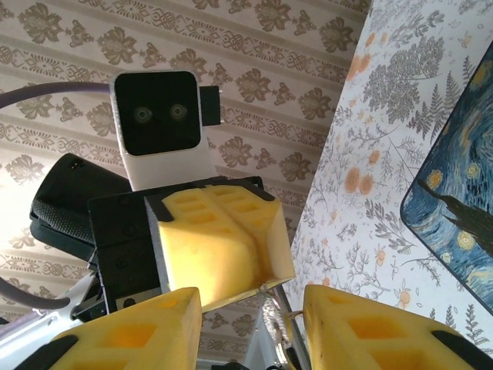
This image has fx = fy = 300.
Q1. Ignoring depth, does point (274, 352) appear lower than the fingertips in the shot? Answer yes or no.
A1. yes

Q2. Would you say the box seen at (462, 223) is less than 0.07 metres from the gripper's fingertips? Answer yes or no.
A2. no

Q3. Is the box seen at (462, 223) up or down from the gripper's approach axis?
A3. down

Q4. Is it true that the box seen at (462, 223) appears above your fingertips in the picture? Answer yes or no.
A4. yes

